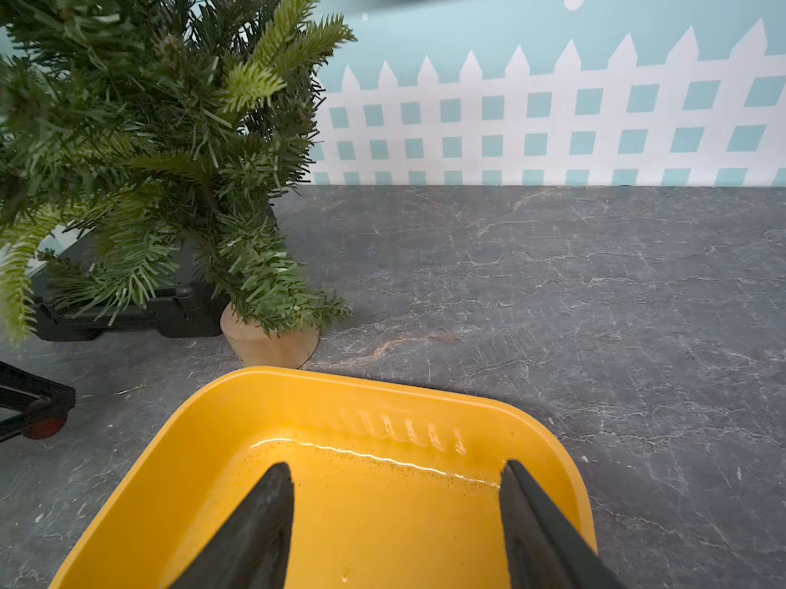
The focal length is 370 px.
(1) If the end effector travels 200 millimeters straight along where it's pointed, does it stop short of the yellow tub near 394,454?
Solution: no
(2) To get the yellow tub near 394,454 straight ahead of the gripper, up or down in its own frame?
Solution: down
